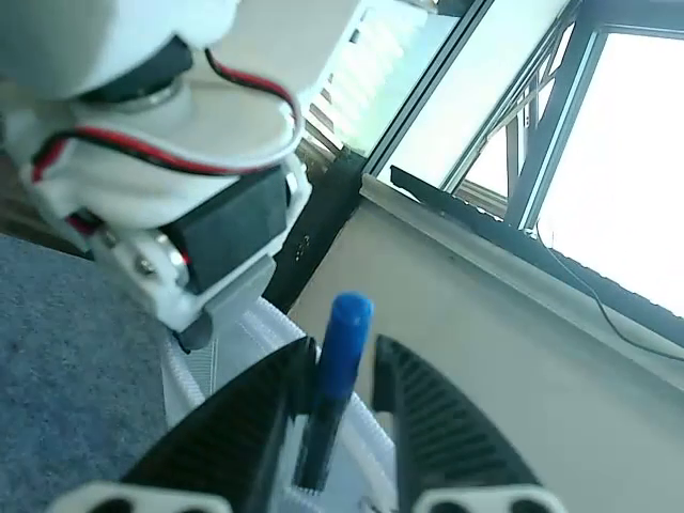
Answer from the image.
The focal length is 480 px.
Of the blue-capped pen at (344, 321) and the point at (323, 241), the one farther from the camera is the point at (323, 241).
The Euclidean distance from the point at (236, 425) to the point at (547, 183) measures 37 inches.
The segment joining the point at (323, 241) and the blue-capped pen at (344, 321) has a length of 25 inches.
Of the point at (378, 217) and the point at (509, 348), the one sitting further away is the point at (378, 217).
